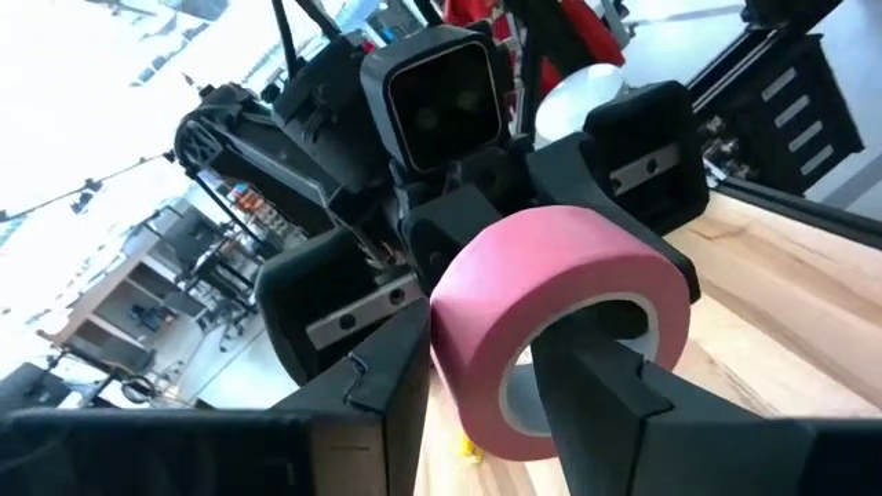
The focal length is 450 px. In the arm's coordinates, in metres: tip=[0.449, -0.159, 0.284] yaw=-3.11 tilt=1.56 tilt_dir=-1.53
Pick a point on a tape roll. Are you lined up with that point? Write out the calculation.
Tape roll: pixel (553, 263)
Where the gripper would land if it went straight down: (485, 329)
Gap right in the picture ≈ 0.024 m
Gap up in the picture ≈ -0.016 m (measured in the arm's xy plane; from this camera angle, the point appears above the landing spot)
Picture right, in the arm's axes = (cos(yaw), sin(yaw)) = (cos(-3.11), sin(-3.11)) = (-1.000, -0.032)
Picture up, in the arm's axes = (-sin(yaw), cos(yaw)) = (0.032, -1.000)
Move = gap right * picture right + gap up * picture up = 0.024 * (-1.000, -0.032) + (-0.016) * (0.032, -1.000) = (-0.025, 0.015) m
Goal = tip + move = (0.449, -0.159) + (-0.025, 0.015) = (0.424, -0.144) m
Distance to move = sqrt((-0.025)^2 + 0.015^2) = 0.029 m
Lined up (within 0.02 m)? 0.029 >= 0.02, so no
